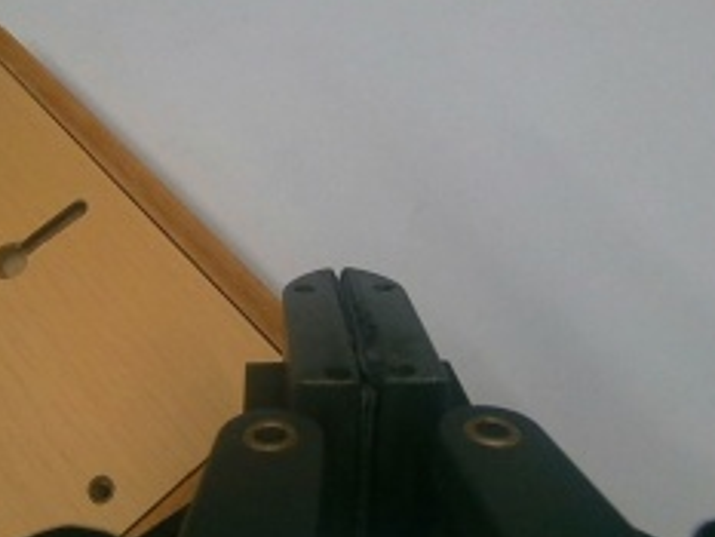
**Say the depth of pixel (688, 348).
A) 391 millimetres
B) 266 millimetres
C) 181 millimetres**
C

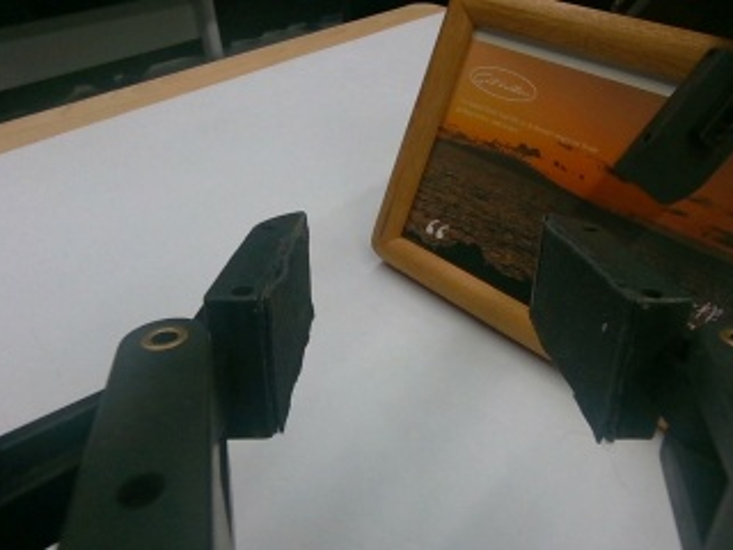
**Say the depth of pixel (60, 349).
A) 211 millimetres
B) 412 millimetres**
A

